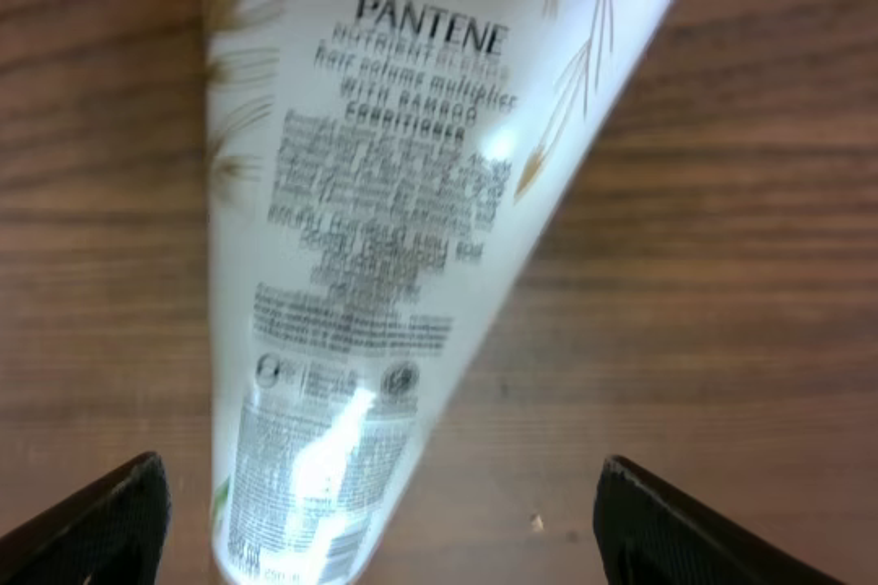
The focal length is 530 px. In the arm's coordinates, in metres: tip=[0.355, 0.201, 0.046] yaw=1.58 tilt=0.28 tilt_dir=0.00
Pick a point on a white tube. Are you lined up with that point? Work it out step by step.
White tube: pixel (407, 112)
Where the gripper would land: (378, 421)
Error right in the image ≈ 0.005 m
Error up in the image ≈ 0.058 m
Image right, in the arm's axes = (cos(yaw), sin(yaw)) = (cos(1.58), sin(1.58)) = (-0.009, 1.000)
Image up, in the arm's axes = (-sin(yaw), cos(yaw)) = (-1.000, -0.009)
Move = error right × image right + error up × image up = 0.005 × (-0.009, 1.000) + 0.058 × (-1.000, -0.009) = (-0.058, 0.004) m
Goal = tip + move = (0.355, 0.201) + (-0.058, 0.004) = (0.297, 0.205) m
Length of the move = √((-0.058)² + 0.004²) = 0.058 m
Lined up (within 0.02 m)? 0.058 ≥ 0.02, so no
